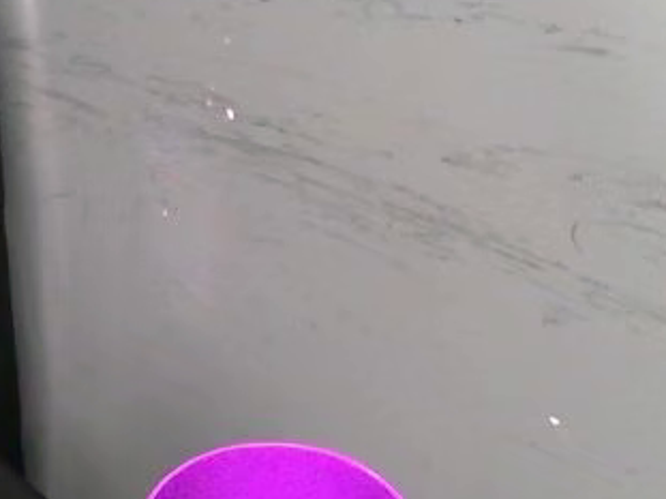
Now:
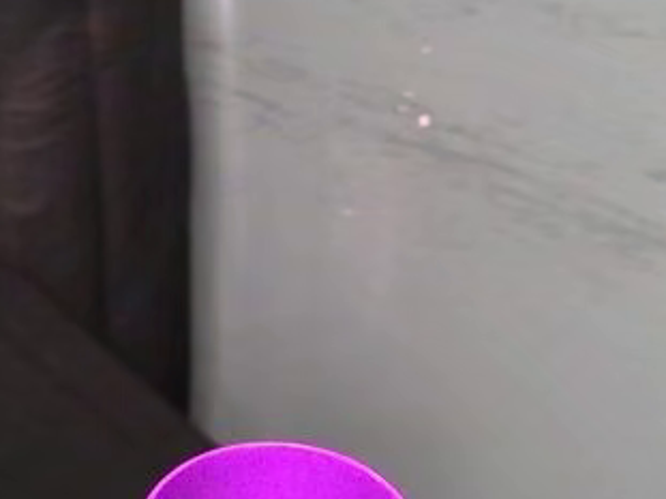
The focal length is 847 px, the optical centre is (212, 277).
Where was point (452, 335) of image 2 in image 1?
[273, 334]
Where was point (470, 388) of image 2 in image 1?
[294, 388]
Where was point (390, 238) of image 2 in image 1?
[207, 238]
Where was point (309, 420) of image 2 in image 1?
[143, 432]
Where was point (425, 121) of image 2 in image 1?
[231, 114]
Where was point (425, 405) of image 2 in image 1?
[252, 409]
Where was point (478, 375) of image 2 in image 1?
[301, 375]
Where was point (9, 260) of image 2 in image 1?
out of view
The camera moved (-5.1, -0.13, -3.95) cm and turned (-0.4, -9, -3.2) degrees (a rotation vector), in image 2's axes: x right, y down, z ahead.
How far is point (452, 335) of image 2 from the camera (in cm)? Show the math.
In image 1: (273, 334)
Lens distortion: small
Corrected for the turn = (273, 334) rotated by (0.4, 9, 3.2) degrees = (406, 337)
Shift in x = 406 - 452 = -46 px
Pixels from centre = 406 - 212 = 194 px
Depth = (focal length * move right - pixels from centre * move ahead) / shift = (847 * (-5.1) - 194 * (-3.95)) / (-46) = (-4319.7 - (-766.3)) / (-46) = -3553.4 / (-46) = 77.2 cm
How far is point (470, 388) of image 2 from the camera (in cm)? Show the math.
In image 1: (294, 388)
Lens distortion: small
Corrected for the turn = (294, 388) rotated by (0.4, 9, 3.2) degrees = (425, 393)
Shift in x = 425 - 470 = -45 px
Pixels from centre = 425 - 212 = 213 px
Depth = (focal length * move right - pixels from centre * move ahead) / shift = (847 * (-5.1) - 213 * (-3.95)) / (-45) = (-4319.7 - (-841.35)) / (-45) = -3478.35 / (-45) = 77.3 cm
